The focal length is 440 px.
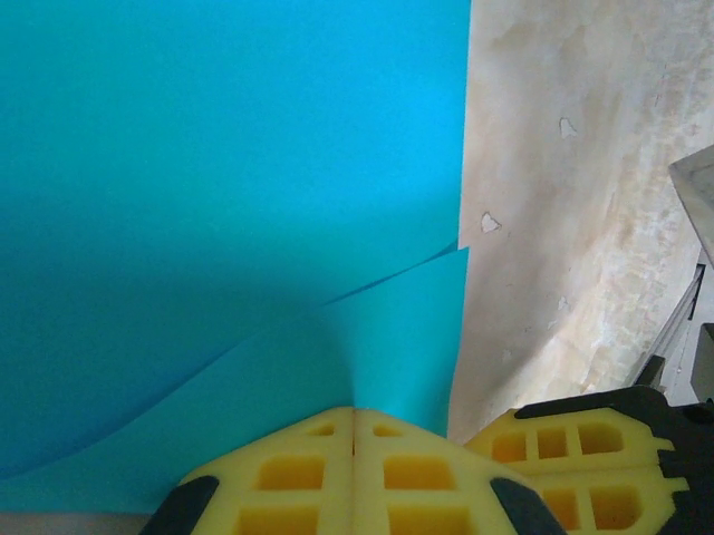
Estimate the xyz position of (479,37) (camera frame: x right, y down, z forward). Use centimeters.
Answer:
(2.9, -5.3, 9.8)

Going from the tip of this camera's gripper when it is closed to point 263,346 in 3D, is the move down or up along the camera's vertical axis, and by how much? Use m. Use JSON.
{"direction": "up", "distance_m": 0.022}

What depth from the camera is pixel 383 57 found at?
0.258 feet

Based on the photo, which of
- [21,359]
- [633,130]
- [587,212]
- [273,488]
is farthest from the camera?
[633,130]

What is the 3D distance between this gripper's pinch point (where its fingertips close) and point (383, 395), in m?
0.01

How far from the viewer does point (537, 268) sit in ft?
0.50

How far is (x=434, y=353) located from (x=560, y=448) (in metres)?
0.05

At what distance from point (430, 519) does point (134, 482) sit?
43 mm

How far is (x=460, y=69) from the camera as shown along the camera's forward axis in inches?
3.75

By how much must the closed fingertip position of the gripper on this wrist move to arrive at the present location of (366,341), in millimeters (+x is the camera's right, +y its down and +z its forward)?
(3, -19, -1)

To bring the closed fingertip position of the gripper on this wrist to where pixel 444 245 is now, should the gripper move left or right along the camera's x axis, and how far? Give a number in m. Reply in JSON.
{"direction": "right", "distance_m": 0.022}

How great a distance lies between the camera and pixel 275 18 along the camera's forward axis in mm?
62

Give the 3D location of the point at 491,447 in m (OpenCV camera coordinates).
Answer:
(0.041, 0.051, 0.126)

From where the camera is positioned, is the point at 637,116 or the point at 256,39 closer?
the point at 256,39

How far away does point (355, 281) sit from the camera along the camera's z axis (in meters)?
0.09

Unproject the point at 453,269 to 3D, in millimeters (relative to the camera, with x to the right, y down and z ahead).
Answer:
(26, -1, 112)

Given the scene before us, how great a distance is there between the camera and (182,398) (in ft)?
0.21

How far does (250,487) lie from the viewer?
64 millimetres

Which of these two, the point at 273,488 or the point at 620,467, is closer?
the point at 273,488

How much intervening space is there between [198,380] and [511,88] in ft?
0.34

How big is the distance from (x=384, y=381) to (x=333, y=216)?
43 mm

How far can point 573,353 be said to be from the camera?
212 mm

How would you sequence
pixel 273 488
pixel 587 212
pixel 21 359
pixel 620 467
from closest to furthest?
pixel 21 359 → pixel 273 488 → pixel 620 467 → pixel 587 212

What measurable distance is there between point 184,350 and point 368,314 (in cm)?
4.0

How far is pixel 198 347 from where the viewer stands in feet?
0.21

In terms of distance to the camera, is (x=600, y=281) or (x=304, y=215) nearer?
(x=304, y=215)

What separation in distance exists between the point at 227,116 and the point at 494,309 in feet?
0.34
